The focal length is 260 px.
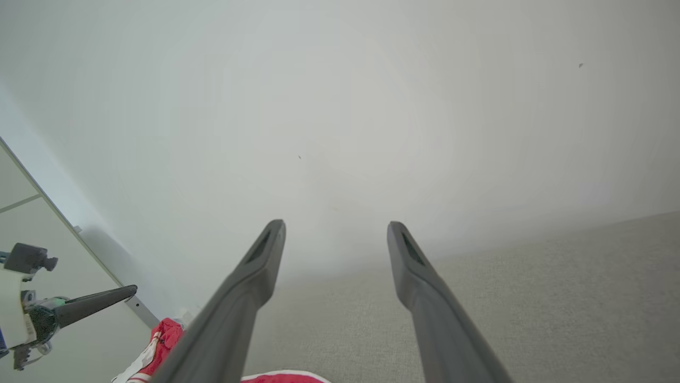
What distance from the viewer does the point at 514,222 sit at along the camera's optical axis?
545mm

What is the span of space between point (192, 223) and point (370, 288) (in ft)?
2.354

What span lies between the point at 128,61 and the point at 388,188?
0.758 meters

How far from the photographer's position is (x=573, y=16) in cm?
37.3

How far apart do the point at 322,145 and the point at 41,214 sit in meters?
0.998

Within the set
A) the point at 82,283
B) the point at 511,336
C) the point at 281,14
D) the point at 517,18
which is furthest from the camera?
the point at 82,283

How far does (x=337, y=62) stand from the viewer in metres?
0.522

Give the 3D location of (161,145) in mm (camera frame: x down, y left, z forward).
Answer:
(-139, 527, 779)

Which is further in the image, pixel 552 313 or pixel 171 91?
pixel 171 91

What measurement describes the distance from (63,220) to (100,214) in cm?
18.0

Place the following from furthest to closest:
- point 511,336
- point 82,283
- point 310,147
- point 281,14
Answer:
point 82,283
point 310,147
point 281,14
point 511,336

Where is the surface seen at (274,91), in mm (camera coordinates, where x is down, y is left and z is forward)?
(-228, 142, 592)

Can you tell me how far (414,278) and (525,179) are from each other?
1.794ft

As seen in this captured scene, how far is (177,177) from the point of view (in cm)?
82.3

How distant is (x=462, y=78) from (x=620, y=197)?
0.367 meters

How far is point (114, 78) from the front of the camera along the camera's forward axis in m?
0.720

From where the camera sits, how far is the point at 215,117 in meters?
0.675

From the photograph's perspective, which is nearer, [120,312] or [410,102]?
[410,102]

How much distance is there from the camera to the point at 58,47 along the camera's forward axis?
727mm

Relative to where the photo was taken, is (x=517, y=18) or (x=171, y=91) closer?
(x=517, y=18)

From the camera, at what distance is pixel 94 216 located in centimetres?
110.0

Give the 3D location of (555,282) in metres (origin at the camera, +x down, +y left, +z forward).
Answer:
(0.109, -0.265, 0.306)

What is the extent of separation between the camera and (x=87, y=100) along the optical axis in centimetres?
79.2
